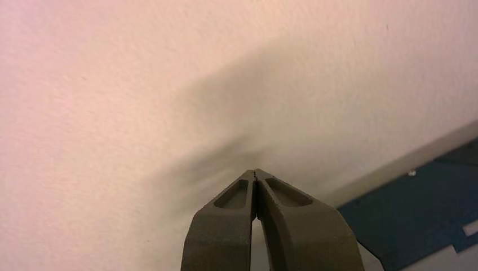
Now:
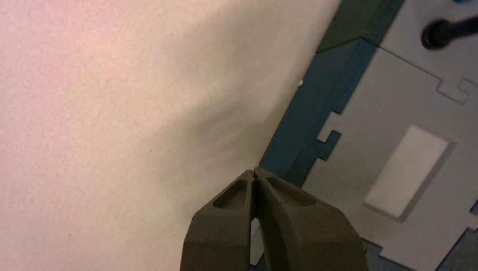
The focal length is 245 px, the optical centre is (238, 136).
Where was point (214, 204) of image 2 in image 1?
on the gripper
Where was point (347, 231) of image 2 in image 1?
on the gripper
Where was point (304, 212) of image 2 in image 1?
on the gripper
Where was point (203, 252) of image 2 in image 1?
on the gripper
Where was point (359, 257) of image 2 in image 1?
on the gripper
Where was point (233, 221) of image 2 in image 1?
on the gripper
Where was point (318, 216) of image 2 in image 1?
on the gripper
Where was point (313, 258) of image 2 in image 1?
on the gripper
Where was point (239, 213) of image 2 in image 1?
on the gripper
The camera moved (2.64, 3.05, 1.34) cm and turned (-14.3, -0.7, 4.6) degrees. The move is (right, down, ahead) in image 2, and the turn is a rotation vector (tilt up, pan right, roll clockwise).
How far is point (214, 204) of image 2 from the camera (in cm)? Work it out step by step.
In image 1: it moves with the camera, so can't triangulate
Depth by eye ≈ 9.2 cm
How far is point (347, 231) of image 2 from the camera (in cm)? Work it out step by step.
In image 1: it moves with the camera, so can't triangulate
Depth by eye ≈ 7.3 cm
